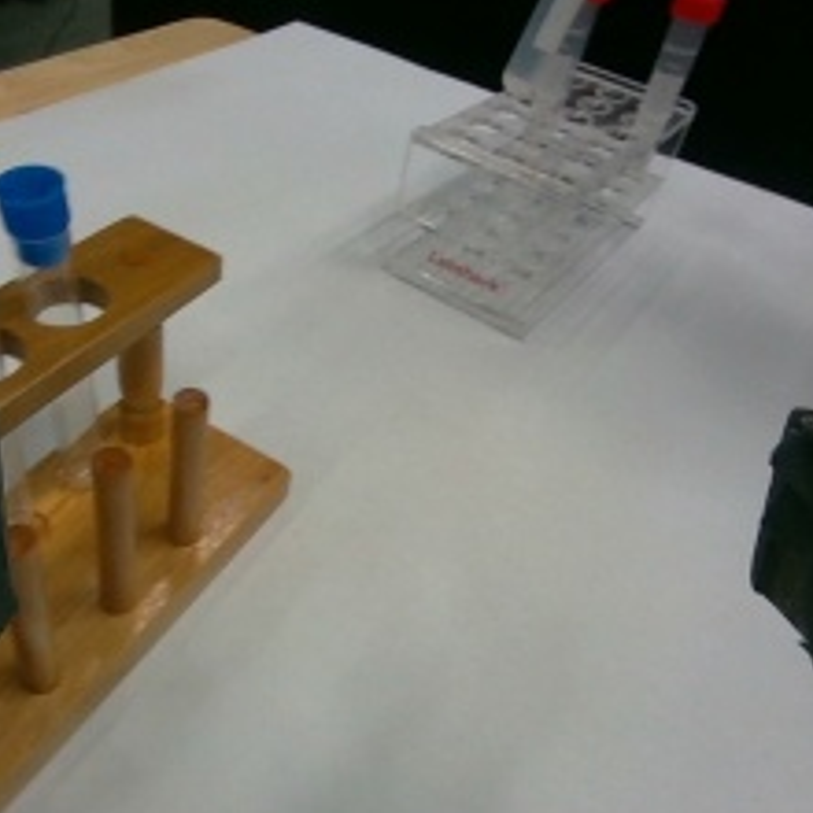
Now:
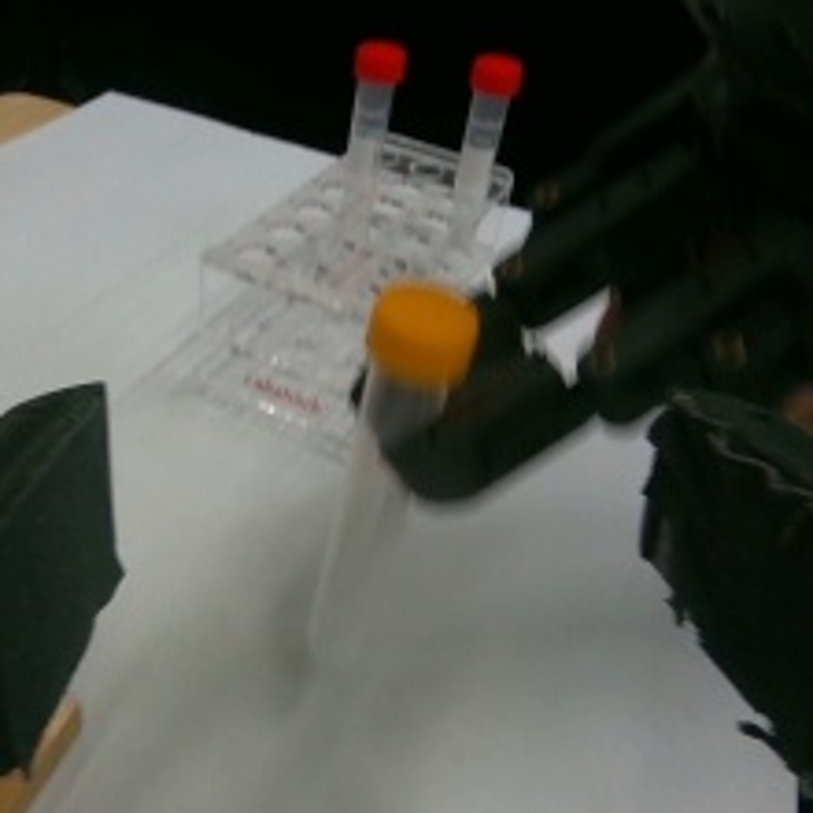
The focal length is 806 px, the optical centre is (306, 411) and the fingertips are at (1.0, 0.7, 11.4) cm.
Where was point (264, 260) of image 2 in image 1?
[469, 146]
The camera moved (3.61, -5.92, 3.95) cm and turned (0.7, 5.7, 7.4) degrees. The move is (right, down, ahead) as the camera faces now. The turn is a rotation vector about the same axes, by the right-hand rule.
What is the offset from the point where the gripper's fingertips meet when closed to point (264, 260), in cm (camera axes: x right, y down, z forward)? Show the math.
Same point in image 1: (469, 146)
Lens distortion: small
With the camera's turn undone = (469, 146) rotated by (-0.7, -5.7, -7.4) degrees = (353, 147)
Disparity in y = 147 - 260 = -113 px
Pixels from centre = 147 - 411 = -264 px
Depth = (focal length * move down - pixels from centre * move ahead) / disparity = (806 * (-5.92) - (-264) * 3.95) / (-113) = (-4771.52 - (-1042.8)) / (-113) = -3728.72 / (-113) = 33.0 cm
Right of the camera = (x - centre x) * depth / focal length = (264 - 306) * 33.0 / 806 = -1.7 cm
Down from the camera = (y - centre y) * depth / focal length = (260 - 411) * 33.0 / 806 = -6.2 cm
From the fingertips = (right, down, depth) - fingertips = (-1.7, -6.2, 33.0) - (1.0, 0.7, 11.4) = (-2.7, -6.9, 21.6) cm
Between the fingers? no
